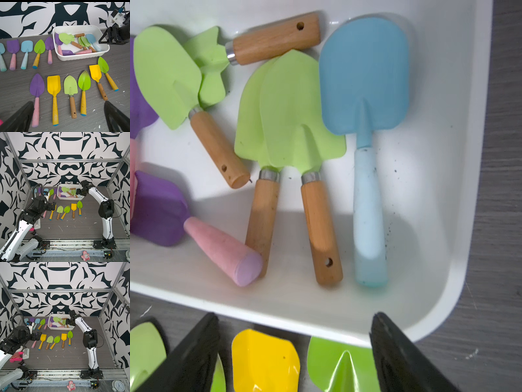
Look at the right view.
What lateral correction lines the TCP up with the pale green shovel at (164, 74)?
0.136 m left.
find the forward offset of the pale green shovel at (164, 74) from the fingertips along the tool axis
0.181 m ahead.
